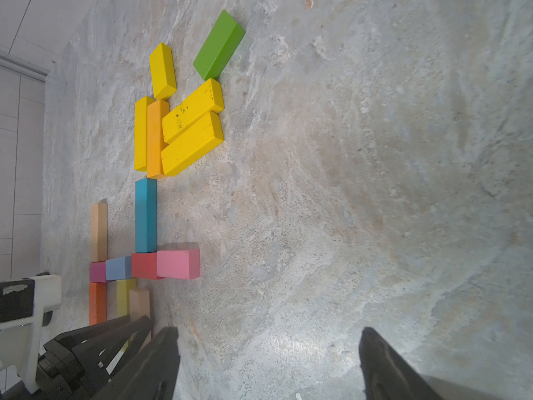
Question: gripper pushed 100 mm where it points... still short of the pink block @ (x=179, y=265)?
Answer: Yes

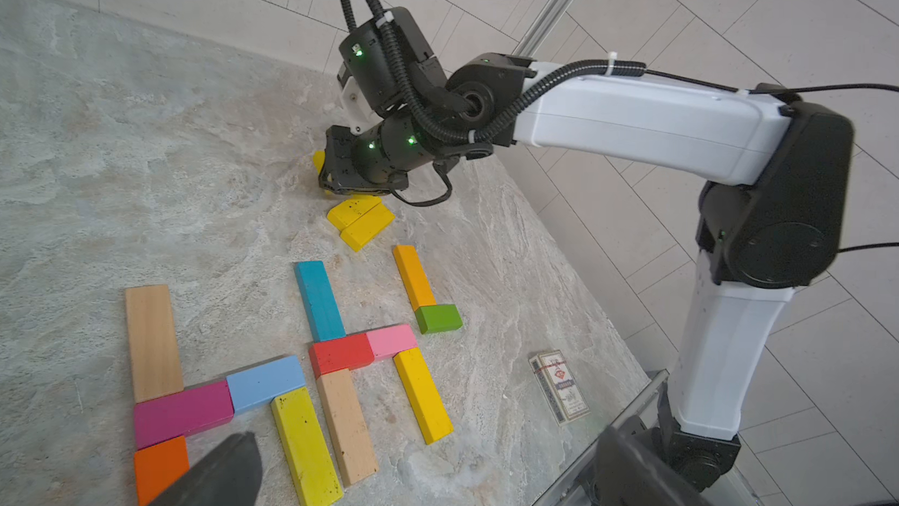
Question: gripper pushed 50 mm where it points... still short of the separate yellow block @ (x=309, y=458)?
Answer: Yes

